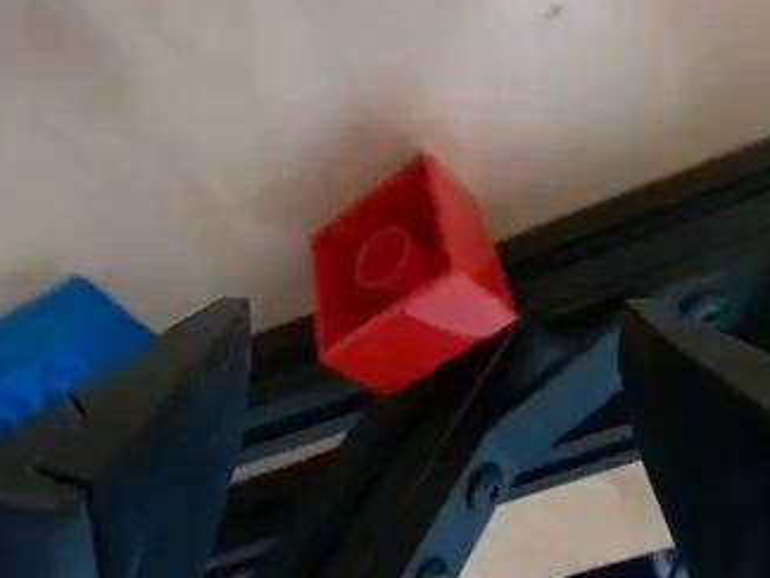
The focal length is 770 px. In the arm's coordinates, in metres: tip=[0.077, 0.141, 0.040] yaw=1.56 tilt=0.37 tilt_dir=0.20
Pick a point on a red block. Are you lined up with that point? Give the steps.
Red block: at (414, 293)
Spot straight below the gripper: (400, 129)
Gap right in the image ≈ 0.000 m
Gap up in the image ≈ -0.013 m
Image right, in the arm's axes = (cos(yaw), sin(yaw)) = (cos(1.56), sin(1.56)) = (0.011, 1.000)
Image up, in the arm's axes = (-sin(yaw), cos(yaw)) = (-1.000, 0.011)
Move = gap right * image right + gap up * image up = 0.000 * (0.011, 1.000) + (-0.013) * (-1.000, 0.011) = (0.013, 0.000) m
Goal = tip + move = (0.077, 0.141) + (0.013, 0.000) = (0.090, 0.141) m
Length of the move = sqrt(0.013^2 + 0.000^2) = 0.013 m
Lined up (within 0.02 m)? 0.013 < 0.02, so yes
